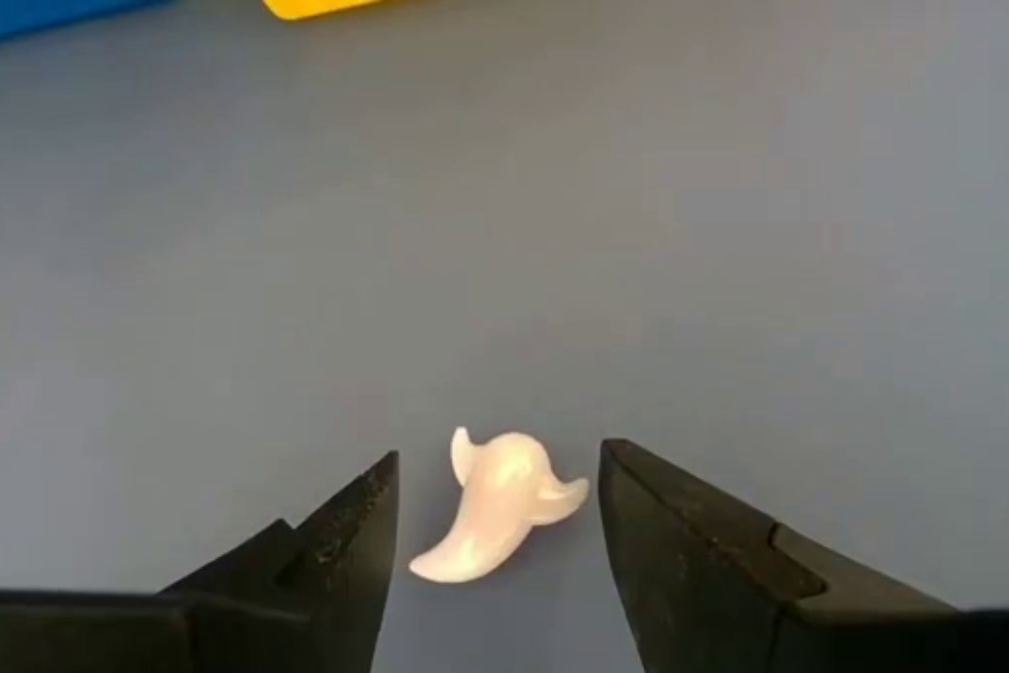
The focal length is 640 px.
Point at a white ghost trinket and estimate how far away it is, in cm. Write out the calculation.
Location: (514, 500)
Opposite edges: (484, 575), (529, 436)
Apparent span = sqrt((529 - 484)^2 + (575 - 436)^2) = 146 px
True span: about 2.5 cm
Depth = focal length * true span / apparent span = 640 * 2.5 / 146 = 11.0 cm
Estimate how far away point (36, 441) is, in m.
0.135
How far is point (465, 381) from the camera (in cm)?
12.6
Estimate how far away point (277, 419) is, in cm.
12.9
